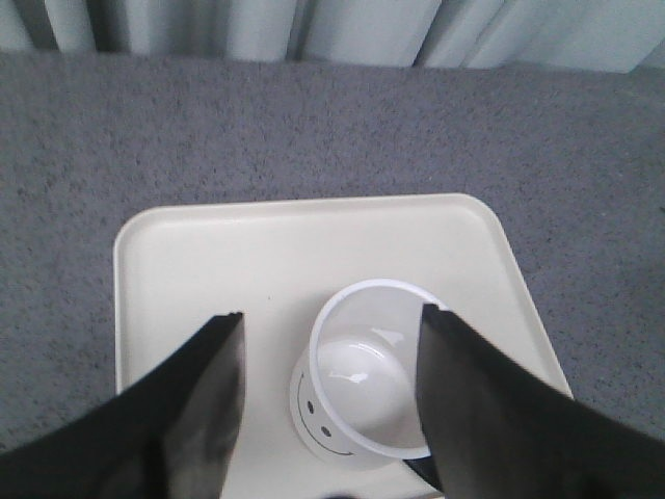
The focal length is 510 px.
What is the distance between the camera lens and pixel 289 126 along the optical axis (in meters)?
0.445

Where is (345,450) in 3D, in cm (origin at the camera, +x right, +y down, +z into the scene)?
(0.6, 11.3, 25.8)

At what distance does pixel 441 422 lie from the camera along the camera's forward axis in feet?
0.341

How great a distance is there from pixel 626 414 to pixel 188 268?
34.0 centimetres

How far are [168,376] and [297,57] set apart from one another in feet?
1.522

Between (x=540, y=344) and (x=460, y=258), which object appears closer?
(x=540, y=344)

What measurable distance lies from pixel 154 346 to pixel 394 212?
0.688 ft

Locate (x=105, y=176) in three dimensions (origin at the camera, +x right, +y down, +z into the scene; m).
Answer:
(-0.166, -0.037, 0.374)

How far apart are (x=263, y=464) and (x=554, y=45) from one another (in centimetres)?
52.3

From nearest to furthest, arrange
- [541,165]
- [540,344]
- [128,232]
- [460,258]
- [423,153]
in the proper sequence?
[128,232] < [540,344] < [460,258] < [423,153] < [541,165]

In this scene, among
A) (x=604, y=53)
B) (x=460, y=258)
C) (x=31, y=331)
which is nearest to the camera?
(x=31, y=331)

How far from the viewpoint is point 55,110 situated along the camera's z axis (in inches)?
15.40

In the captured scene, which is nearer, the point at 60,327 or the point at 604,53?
the point at 60,327

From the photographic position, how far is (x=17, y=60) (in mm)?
404

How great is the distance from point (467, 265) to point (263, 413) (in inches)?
7.83

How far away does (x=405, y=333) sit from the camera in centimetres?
31.6

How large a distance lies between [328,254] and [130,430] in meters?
0.317

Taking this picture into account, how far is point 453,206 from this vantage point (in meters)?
0.438

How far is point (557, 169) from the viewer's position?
1.659 ft

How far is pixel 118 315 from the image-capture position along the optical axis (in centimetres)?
31.3

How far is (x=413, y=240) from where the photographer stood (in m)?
0.412

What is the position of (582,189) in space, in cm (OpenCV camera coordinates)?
(24.3, -3.6, 50.1)

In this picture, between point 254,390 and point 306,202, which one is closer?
point 254,390
